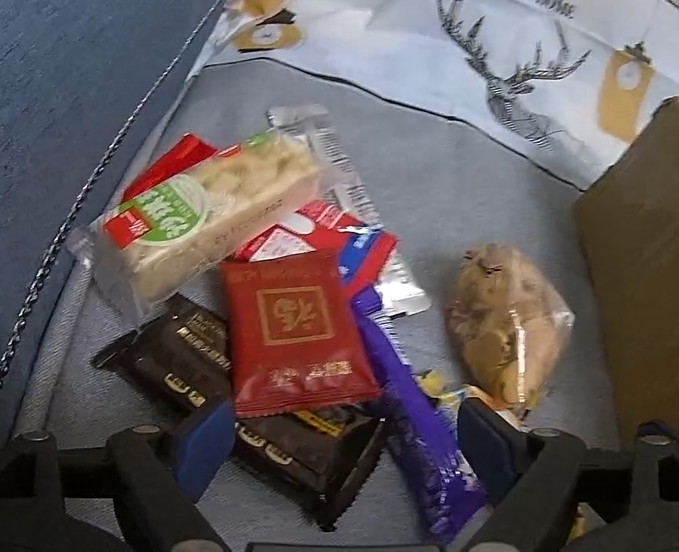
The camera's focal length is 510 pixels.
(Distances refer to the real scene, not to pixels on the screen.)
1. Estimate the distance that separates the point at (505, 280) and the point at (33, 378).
0.219 m.
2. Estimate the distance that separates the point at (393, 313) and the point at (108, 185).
0.159 m.
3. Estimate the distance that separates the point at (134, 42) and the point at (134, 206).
0.079 m.
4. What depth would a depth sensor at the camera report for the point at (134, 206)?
0.208 m.
